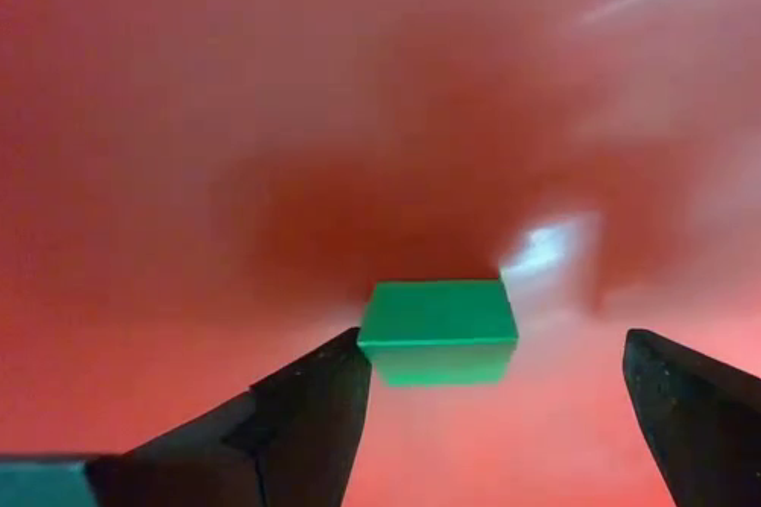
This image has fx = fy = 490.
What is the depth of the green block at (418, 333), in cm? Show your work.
True span ≈ 3.1 cm
Opposite edges: (359, 335), (516, 331)
Span in pixels = √((516 − 359)² + (335 − 331)²) = 157 px
Distance from the camera = focal length × true span ÷ span in pixels = 490 × 3.1 ÷ 157 = 9.7 cm
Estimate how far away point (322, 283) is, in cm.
12.5
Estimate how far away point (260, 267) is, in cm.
12.3
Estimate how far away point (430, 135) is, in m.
0.112
